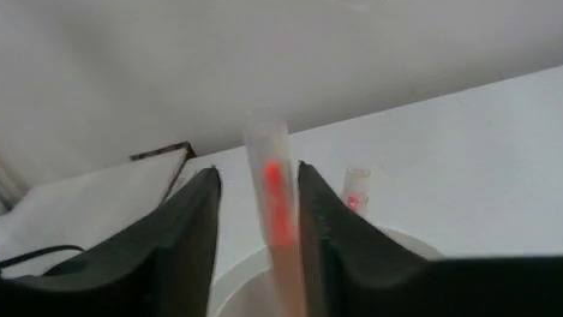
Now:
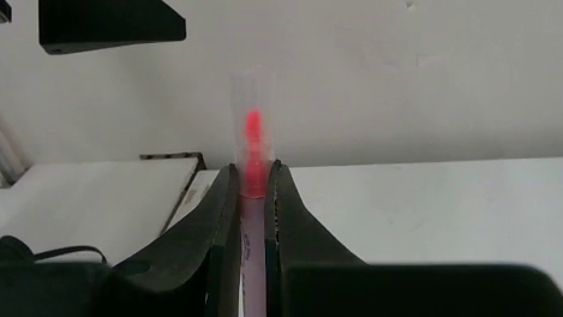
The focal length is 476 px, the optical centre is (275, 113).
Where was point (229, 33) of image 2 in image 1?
[185, 5]
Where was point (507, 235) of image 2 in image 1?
[508, 154]
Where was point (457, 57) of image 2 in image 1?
out of view
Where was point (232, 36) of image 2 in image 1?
[188, 8]
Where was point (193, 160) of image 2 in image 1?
[182, 150]
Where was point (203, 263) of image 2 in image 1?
on the gripper
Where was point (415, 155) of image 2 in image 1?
[407, 100]
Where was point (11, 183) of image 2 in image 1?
[9, 208]
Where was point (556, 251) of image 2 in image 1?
out of view
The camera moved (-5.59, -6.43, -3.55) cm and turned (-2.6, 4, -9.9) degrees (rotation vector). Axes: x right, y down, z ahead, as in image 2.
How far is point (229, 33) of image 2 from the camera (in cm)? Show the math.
Match in image 1: (185, 5)
Lens distortion: small
Corrected for the turn = (185, 5) rotated by (2.6, -4, 9.9) degrees = (171, -37)
Disparity in y = -37 − 33 = -70 px
Pixels from centre = -37 − 113 = -150 px
Depth = (focal length × move down − pixels from centre × move ahead) / disparity = (476 × (-6.43) − (-150) × (-3.55)) / (-70) = (-3060.68 − 532.5) / (-70) = -3593.18 / (-70) = 51.3 cm
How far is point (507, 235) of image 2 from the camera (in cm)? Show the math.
Match in image 1: (508, 154)
Lens distortion: small
Corrected for the turn = (508, 154) rotated by (2.6, -4, 9.9) degrees = (459, 167)
Disparity in y = 167 − 235 = -68 px
Pixels from centre = 167 − 113 = 54 px
Depth = (focal length × move down − pixels from centre × move ahead) / disparity = (476 × (-6.43) − 54 × (-3.55)) / (-68) = (-3060.68 − (-191.7)) / (-68) = -2868.98 / (-68) = 42.2 cm
